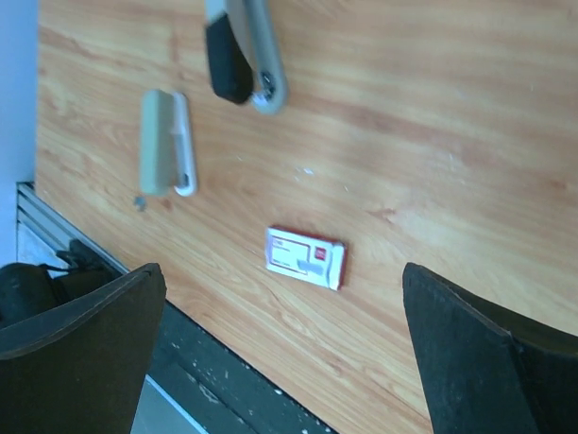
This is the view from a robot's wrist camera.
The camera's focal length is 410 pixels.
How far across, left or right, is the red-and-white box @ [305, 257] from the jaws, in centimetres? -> About 2.4 centimetres to the right.
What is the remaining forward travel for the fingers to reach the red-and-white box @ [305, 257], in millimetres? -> Around 115 millimetres to go.
